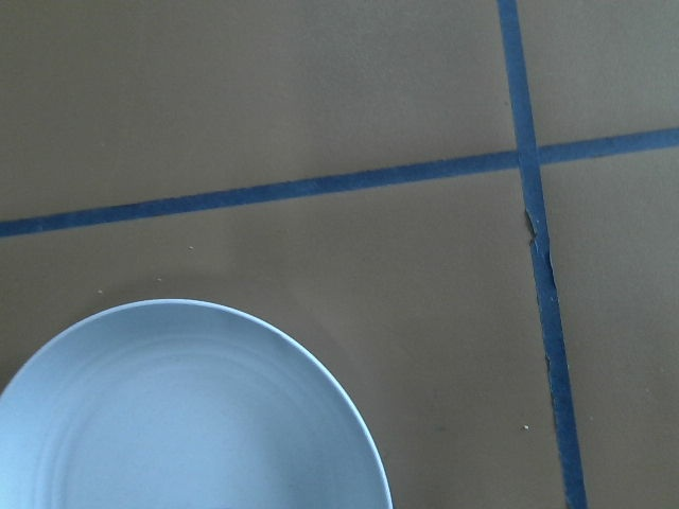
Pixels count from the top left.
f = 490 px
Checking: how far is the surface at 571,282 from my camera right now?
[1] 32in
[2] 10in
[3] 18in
2
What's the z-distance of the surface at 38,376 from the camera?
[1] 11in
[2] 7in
1
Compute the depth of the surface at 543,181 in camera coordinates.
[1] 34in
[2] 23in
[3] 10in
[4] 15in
3
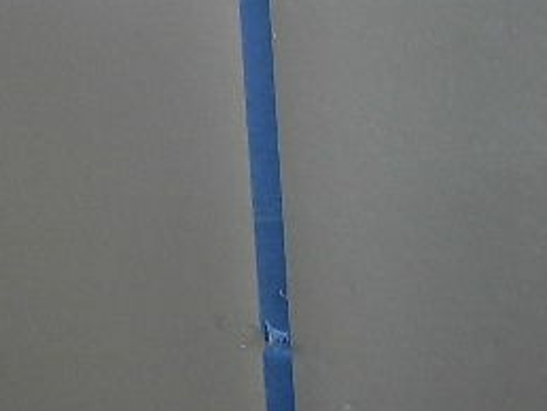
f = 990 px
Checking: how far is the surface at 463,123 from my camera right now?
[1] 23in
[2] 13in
2
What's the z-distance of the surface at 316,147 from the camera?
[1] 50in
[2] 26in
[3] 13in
3
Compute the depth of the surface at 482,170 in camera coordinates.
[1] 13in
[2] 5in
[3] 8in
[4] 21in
1
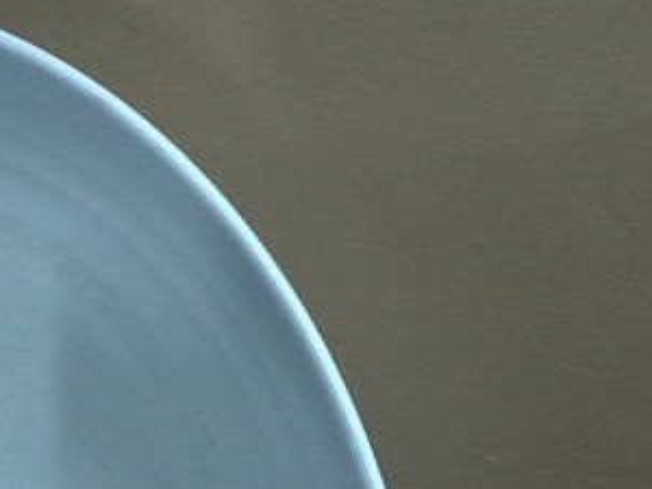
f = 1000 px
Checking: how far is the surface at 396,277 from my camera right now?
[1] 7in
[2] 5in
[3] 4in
1
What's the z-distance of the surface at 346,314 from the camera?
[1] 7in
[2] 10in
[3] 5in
1
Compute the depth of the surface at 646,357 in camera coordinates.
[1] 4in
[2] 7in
2
